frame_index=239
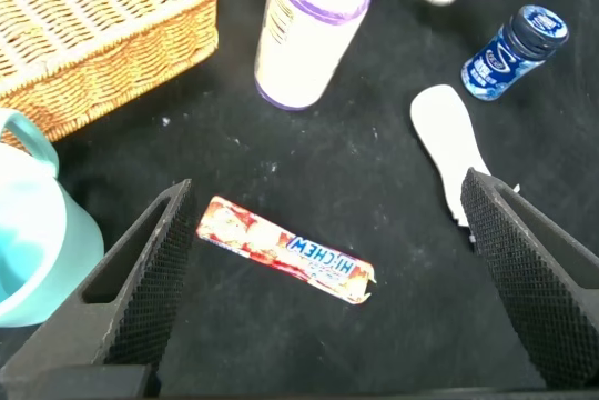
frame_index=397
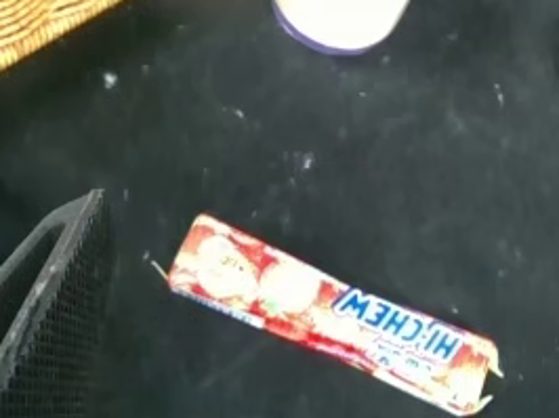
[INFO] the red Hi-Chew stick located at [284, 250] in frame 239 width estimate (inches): 1.0
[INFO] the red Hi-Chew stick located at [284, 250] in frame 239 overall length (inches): 4.9
